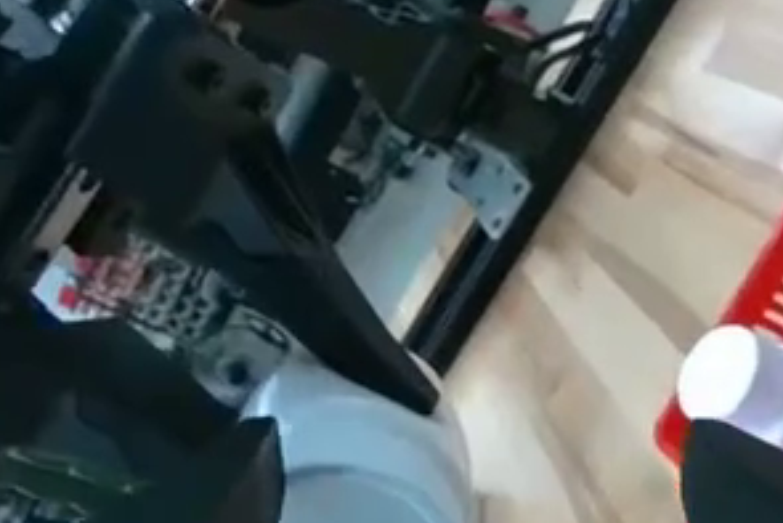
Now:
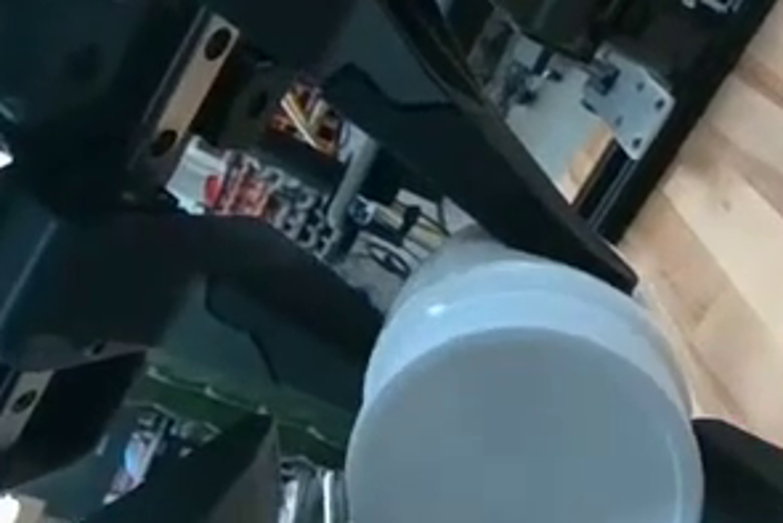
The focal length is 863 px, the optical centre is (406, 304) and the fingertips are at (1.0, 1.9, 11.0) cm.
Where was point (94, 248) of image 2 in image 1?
out of view
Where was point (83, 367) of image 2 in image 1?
out of view
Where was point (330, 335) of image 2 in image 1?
[181, 434]
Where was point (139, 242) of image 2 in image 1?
[15, 355]
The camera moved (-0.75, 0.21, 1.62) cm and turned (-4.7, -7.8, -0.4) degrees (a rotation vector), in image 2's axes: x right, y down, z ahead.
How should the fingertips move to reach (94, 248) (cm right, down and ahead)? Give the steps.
Same point in image 1: out of view, so can't triangulate
Estimated depth ≈ 13.4 cm
Right of the camera = (x − centre x) × depth ÷ focal length = (94 − 406) × 13.4 ÷ 863 = -4.8 cm
Down from the camera = (y − centre y) × depth ÷ focal length = (248 − 304) × 13.4 ÷ 863 = -0.9 cm
From the fingertips = (right, down, depth) − fingertips = (-4.8, -0.9, 13.4) − (1.0, 1.9, 11.0) = (-5.8, -2.8, 2.4) cm
Between the fingers? no
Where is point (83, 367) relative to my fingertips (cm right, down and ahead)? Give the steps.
Same point in image 1: out of view, so can't triangulate
Estimated depth ≈ 16.4 cm
Right of the camera = (x − centre x) × depth ÷ focal length = (83 − 406) × 16.4 ÷ 863 = -6.1 cm
Down from the camera = (y − centre y) × depth ÷ focal length = (367 − 304) × 16.4 ÷ 863 = 1.2 cm
From the fingertips = (right, down, depth) − fingertips = (-6.1, 1.2, 16.4) − (1.0, 1.9, 11.0) = (-7.1, -0.7, 5.4) cm
Between the fingers? no
